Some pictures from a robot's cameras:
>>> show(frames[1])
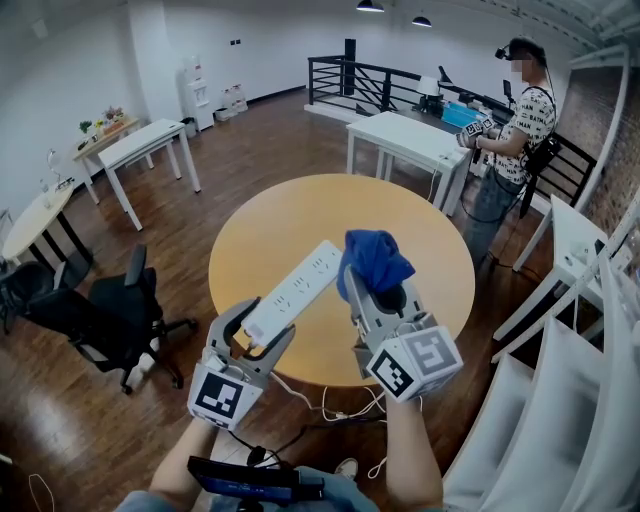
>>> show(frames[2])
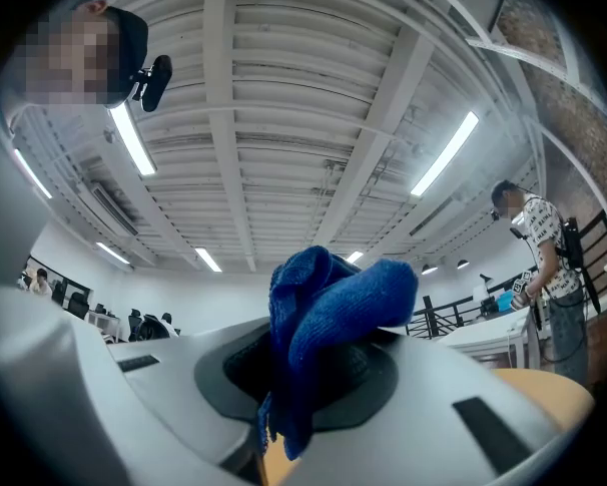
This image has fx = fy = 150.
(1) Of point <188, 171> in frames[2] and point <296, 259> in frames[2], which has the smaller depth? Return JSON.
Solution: {"value": "point <296, 259> in frames[2]"}
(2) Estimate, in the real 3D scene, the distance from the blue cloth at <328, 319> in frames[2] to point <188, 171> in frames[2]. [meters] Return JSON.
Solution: {"value_m": 2.48}
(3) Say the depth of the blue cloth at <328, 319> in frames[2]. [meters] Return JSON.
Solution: {"value_m": 0.07}
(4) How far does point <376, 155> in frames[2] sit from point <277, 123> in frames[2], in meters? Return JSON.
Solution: {"value_m": 1.09}
